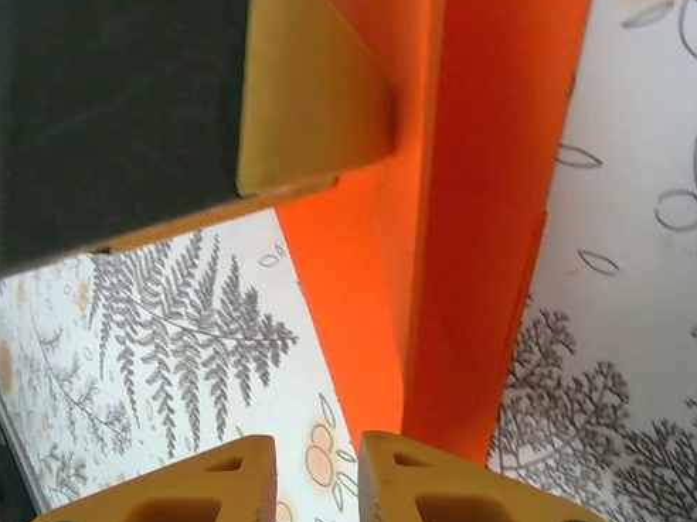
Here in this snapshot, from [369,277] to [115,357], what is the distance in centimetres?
16.2

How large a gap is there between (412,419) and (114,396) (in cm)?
17.6

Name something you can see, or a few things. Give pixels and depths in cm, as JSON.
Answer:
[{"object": "paper", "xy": [483, 203], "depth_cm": 11.5}]

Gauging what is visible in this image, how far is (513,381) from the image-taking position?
4.43 inches

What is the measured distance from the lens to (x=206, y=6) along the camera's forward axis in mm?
73

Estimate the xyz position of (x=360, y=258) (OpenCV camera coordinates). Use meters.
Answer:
(0.003, -0.001, 0.138)

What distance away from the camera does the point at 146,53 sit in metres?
0.071

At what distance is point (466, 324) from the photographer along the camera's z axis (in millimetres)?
118

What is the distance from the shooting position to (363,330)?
0.137 meters

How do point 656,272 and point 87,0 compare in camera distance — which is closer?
point 87,0

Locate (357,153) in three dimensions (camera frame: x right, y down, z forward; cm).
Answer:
(0.1, -1.9, 9.6)

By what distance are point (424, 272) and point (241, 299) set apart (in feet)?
0.249

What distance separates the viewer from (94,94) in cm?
6.9

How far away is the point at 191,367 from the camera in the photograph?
199 millimetres

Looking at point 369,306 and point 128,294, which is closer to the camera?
point 369,306

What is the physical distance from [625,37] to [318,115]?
0.187 feet

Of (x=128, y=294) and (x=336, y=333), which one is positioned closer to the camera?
(x=336, y=333)

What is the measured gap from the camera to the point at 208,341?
0.192m
